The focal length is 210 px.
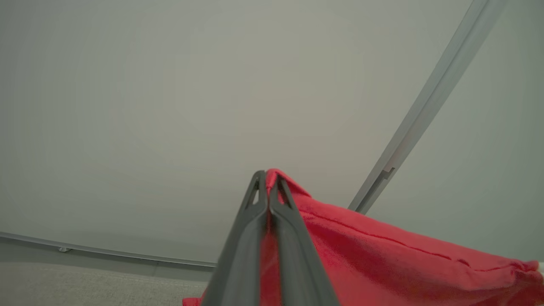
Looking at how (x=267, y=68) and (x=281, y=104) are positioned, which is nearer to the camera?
(x=267, y=68)

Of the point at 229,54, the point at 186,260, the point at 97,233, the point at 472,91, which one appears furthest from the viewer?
the point at 186,260

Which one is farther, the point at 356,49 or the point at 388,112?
the point at 388,112

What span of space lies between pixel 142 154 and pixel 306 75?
1.135ft

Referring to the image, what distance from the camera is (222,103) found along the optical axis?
36.6 centimetres

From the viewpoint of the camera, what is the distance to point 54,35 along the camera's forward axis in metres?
0.291

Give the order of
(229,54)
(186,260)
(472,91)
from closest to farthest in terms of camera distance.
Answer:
(229,54), (472,91), (186,260)

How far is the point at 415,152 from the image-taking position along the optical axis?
0.451 metres

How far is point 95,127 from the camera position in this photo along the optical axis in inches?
14.63

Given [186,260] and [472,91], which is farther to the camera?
[186,260]

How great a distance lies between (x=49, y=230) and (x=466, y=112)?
950 millimetres

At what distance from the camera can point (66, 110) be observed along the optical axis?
1.151 feet

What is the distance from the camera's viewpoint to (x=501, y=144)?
44.2cm

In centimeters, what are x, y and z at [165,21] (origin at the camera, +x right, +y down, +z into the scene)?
(-15.7, -20.8, 29.7)

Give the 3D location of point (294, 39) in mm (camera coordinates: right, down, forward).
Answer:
(34, -193, 322)

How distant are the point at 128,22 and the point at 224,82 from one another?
0.521ft

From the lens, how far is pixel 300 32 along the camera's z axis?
31.7 centimetres

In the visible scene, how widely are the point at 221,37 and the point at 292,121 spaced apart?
0.182m

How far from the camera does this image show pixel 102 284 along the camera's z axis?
0.952 ft

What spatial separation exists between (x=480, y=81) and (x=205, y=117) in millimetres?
513

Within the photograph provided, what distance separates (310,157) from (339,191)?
0.418 feet

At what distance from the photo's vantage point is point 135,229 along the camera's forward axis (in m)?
0.490

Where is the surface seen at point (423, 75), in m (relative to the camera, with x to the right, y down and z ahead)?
(0.268, -0.155, 0.361)
